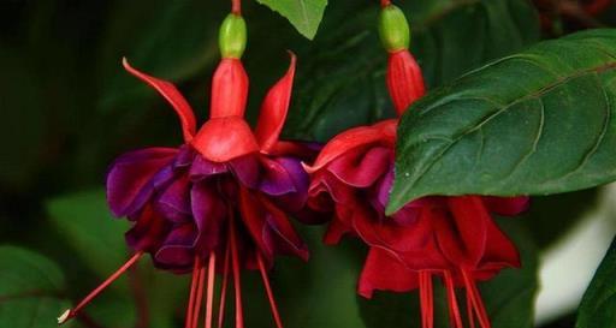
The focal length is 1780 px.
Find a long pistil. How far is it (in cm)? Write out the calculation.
Position in the image: (98, 290)
Edges: (58, 323), (142, 251)
Span in the image = sqrt((142 - 58)^2 + (323 - 251)^2) = 111 px
Real span: about 2.3 cm
Depth = focal length * real span / span in the image = 1780 * 2.3 / 111 = 36.9 cm
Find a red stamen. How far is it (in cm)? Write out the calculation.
Position in the image: (236, 273)
Edges: (231, 213), (241, 327)
Span in the image = sqrt((241 - 231)^2 + (327 - 213)^2) = 114 px
Real span: about 2.3 cm
Depth = focal length * real span / span in the image = 1780 * 2.3 / 114 = 35.9 cm
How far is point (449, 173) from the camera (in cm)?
31.3
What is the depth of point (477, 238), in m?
0.349
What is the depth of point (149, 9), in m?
0.486
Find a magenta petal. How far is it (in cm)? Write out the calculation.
Position in the image: (136, 178)
Edges: (110, 206), (164, 148)
Span in the image = sqrt((164 - 110)^2 + (206 - 148)^2) = 79 px
Real span: about 1.6 cm
Depth = focal length * real span / span in the image = 1780 * 1.6 / 79 = 36.1 cm
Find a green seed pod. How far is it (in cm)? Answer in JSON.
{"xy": [394, 29], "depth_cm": 37.0}
